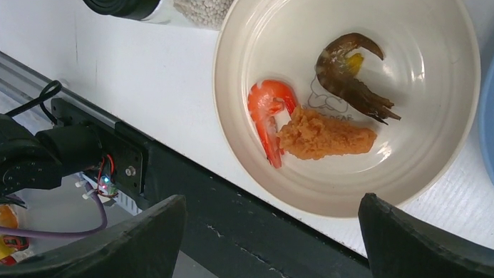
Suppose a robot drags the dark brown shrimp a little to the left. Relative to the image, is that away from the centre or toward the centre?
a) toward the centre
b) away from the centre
a) toward the centre
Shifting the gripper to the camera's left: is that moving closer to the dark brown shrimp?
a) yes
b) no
b) no
